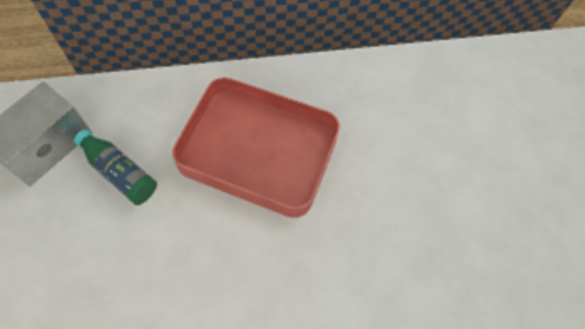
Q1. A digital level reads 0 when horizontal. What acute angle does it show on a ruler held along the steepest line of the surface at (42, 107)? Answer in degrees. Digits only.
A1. 0

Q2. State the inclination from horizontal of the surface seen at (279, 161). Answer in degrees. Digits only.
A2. 0

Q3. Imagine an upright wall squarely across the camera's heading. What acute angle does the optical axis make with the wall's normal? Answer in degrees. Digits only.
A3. 65

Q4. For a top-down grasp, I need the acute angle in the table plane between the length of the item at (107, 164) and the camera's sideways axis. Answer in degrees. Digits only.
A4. 39

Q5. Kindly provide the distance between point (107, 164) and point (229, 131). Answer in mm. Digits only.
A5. 211

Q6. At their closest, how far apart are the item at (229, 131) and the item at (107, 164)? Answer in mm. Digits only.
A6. 41

